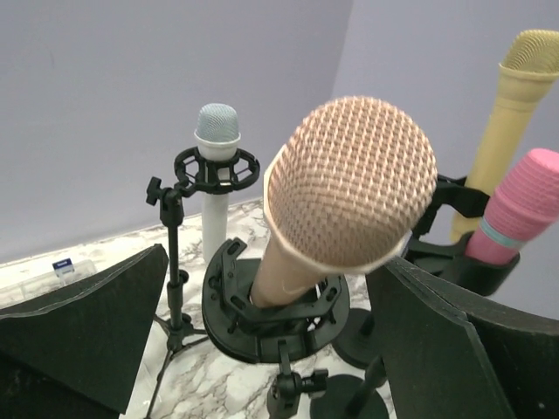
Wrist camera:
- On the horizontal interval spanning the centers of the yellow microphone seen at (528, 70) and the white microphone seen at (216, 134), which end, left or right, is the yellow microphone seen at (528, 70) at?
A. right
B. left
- A.
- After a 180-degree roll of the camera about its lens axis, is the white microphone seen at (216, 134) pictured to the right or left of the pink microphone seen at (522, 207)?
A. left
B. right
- B.
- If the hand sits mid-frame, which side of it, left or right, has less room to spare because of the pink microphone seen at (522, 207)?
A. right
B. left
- A.
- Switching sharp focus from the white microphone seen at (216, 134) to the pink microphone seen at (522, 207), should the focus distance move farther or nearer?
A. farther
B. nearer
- B.
